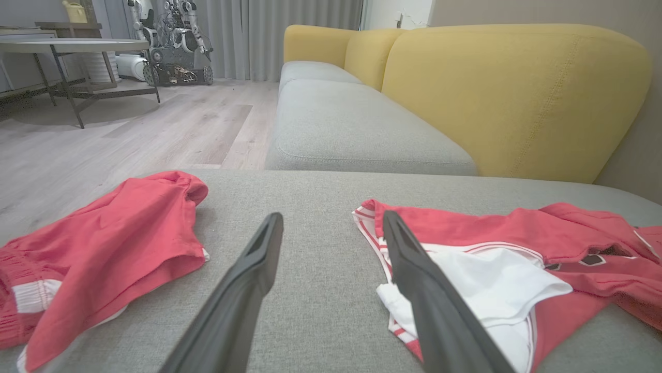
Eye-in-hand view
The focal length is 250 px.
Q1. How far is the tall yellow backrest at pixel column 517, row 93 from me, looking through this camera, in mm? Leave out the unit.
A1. 607

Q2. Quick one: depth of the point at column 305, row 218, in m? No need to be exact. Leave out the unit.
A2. 0.31

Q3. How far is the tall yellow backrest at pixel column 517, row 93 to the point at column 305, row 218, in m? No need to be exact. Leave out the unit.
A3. 0.64

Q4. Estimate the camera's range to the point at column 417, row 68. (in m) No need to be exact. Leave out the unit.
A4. 1.11

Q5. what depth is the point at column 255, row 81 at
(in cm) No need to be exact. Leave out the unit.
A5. 336

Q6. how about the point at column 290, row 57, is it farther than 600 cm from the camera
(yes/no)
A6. no

